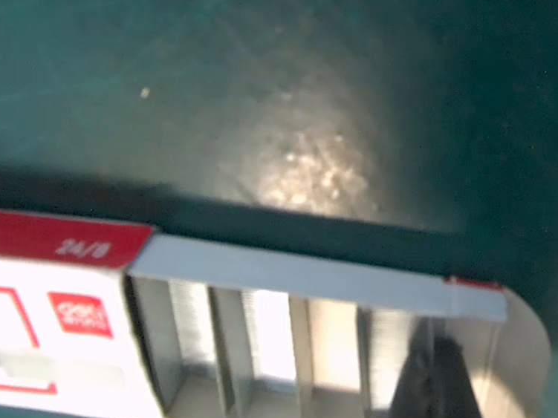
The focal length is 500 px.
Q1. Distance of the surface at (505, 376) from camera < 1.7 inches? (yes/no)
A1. no

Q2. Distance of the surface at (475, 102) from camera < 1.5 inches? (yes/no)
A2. no

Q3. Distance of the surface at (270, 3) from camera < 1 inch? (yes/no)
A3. no

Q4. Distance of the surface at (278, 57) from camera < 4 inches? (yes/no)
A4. yes

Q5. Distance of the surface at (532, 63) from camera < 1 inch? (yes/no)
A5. no

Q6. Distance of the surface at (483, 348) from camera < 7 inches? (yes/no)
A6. yes

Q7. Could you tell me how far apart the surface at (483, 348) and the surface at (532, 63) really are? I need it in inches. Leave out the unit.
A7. 1.9

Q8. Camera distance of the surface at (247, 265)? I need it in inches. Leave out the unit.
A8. 3.6

